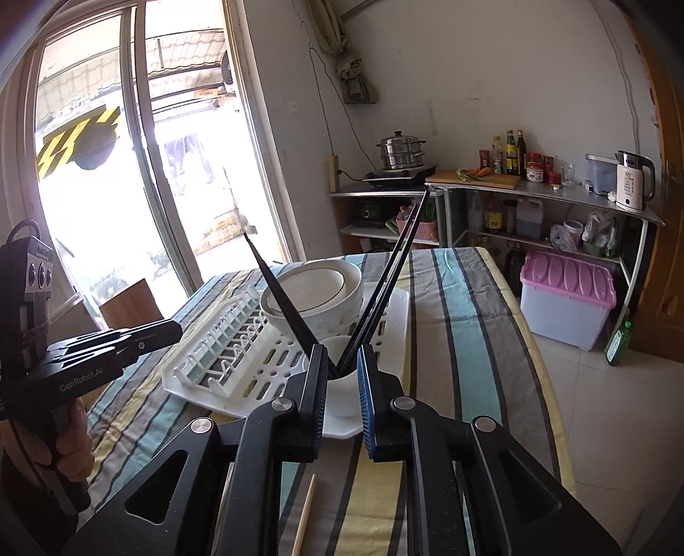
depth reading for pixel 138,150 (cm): 84.9
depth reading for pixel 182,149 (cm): 227.2
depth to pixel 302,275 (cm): 43.2
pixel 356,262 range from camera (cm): 58.9
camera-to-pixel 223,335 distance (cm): 43.4
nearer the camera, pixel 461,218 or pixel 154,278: pixel 154,278
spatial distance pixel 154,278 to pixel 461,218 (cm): 164.8
